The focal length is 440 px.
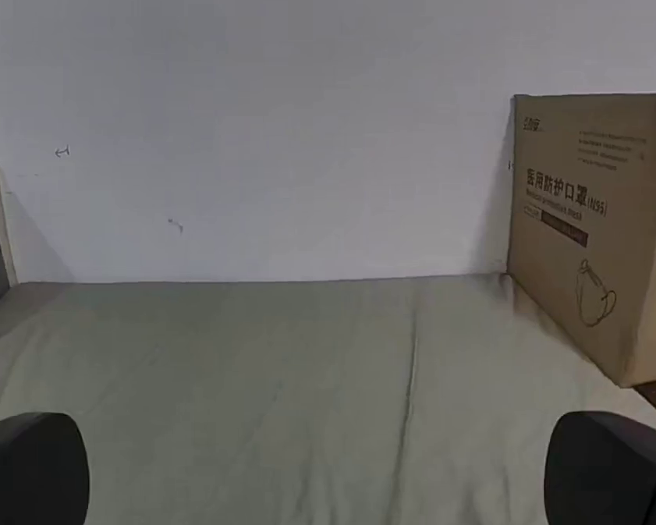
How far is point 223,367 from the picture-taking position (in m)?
0.79

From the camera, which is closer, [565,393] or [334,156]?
[565,393]

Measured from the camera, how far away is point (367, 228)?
1171mm

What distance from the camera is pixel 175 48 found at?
1005 mm

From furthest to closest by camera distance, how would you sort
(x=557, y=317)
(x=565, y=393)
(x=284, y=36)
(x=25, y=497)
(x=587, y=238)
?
(x=284, y=36) > (x=557, y=317) > (x=587, y=238) > (x=565, y=393) > (x=25, y=497)

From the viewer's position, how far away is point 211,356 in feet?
2.70

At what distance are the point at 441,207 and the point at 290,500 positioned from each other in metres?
0.87

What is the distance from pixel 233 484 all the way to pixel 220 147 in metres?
0.83

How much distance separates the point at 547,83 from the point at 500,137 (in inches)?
8.33

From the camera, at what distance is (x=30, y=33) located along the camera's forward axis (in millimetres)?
953

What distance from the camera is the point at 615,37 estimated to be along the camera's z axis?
39.72 inches

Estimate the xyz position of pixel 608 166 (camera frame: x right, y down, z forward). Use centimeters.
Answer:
(51.1, -16.2, 69.2)

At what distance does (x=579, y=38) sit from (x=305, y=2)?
774 millimetres

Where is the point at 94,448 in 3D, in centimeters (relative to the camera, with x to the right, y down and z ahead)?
(-33.3, 27.8, 55.5)

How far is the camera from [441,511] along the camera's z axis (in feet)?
1.53

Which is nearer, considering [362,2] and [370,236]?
[362,2]

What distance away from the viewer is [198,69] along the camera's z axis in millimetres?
1026

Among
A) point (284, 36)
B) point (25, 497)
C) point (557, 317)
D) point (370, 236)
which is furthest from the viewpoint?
point (370, 236)

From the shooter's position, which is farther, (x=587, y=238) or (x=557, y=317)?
(x=557, y=317)

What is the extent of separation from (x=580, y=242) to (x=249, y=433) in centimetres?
71.1

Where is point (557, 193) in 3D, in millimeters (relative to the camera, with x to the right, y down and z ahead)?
(510, -142, 894)

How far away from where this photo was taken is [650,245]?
58.6 cm

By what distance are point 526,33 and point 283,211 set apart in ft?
2.70
